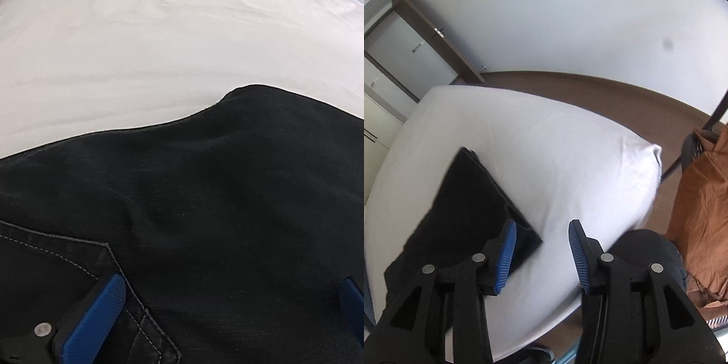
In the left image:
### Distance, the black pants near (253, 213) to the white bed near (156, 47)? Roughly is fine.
I'd say 22 cm.

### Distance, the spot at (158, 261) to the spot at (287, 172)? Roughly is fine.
I'd say 8 cm.

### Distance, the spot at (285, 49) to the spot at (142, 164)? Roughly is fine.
I'd say 24 cm.

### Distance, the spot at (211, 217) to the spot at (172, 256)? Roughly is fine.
I'd say 3 cm.

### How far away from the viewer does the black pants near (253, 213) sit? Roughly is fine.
13 cm, roughly.

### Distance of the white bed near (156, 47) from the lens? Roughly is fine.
Roughly 25 cm.

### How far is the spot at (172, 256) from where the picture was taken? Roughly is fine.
12 cm.

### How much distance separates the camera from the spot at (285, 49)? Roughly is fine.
Looks like 27 cm.

